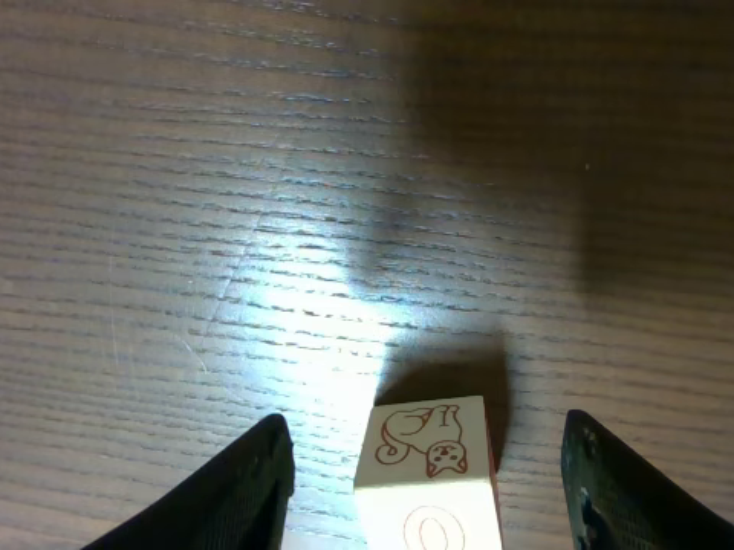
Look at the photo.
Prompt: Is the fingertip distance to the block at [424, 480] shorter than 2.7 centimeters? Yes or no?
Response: Yes

